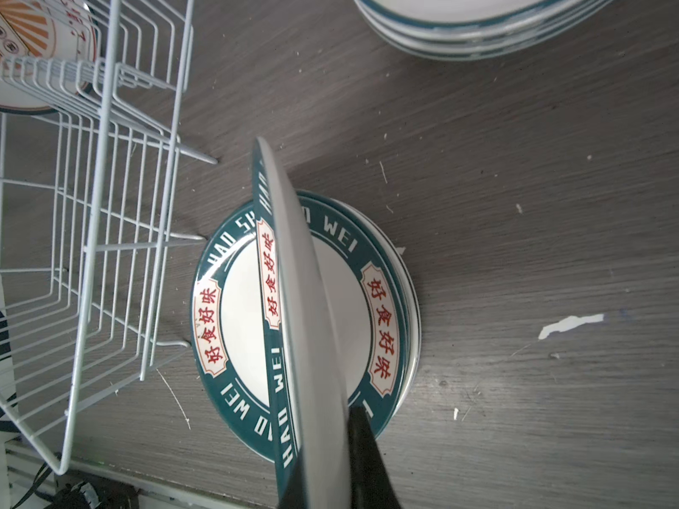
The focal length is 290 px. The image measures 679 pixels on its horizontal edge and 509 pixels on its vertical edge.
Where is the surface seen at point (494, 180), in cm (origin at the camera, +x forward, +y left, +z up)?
(18.3, -9.9, 4.4)

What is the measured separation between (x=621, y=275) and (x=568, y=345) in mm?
46

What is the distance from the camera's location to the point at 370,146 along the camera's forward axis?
216 mm

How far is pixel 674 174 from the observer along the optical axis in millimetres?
148

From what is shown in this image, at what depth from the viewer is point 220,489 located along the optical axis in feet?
0.980

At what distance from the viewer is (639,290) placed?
15.5 cm

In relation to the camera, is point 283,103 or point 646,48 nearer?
point 646,48

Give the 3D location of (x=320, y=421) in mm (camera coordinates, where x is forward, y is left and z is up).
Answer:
(73, 5, -40)

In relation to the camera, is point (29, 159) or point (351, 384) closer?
point (351, 384)

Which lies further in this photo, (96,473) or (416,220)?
(96,473)

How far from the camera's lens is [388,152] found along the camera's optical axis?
0.211 meters

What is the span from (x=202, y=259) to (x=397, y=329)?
0.158 m

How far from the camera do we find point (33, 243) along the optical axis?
46.3 centimetres

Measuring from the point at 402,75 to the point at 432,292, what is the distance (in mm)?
145

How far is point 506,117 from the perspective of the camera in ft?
0.586

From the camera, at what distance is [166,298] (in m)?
0.323

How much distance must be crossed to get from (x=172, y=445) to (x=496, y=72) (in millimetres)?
453

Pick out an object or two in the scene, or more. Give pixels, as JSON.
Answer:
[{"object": "orange sunburst", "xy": [1, 44]}, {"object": "white wire dish rack", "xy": [80, 228]}, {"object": "teal-rimmed plate", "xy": [302, 308]}]
